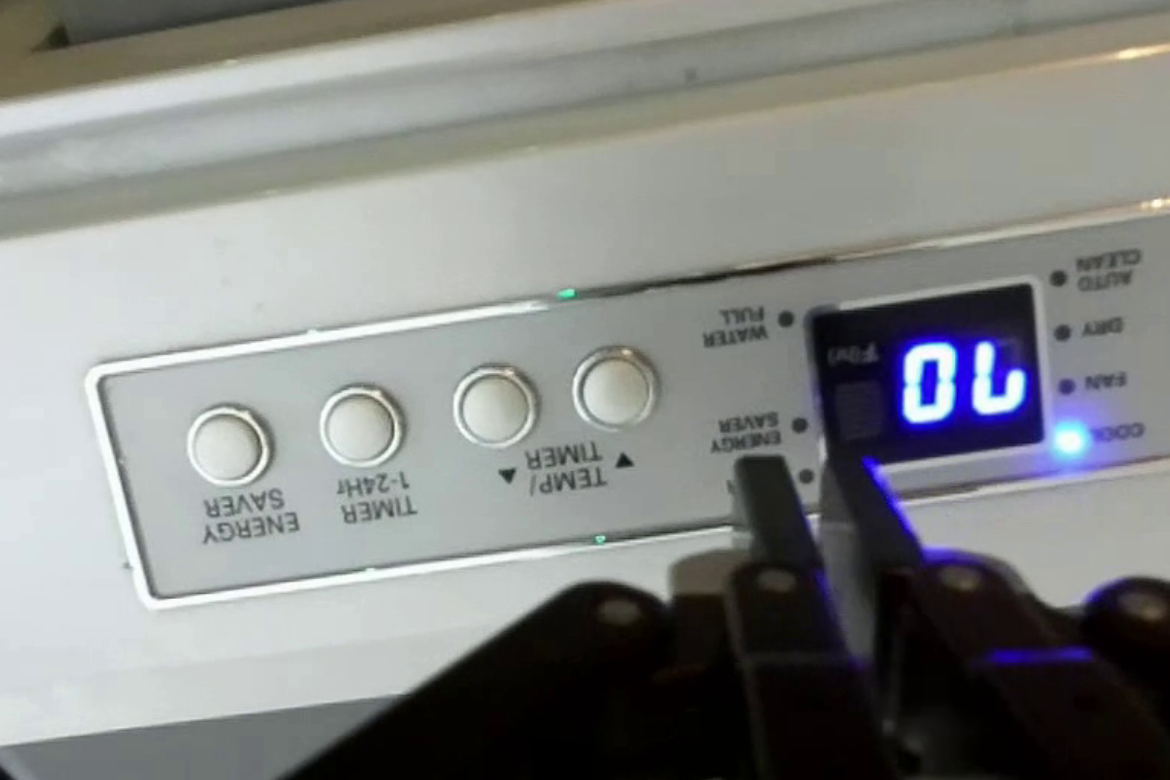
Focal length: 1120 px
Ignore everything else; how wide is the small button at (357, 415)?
Approximately 1.5 cm.
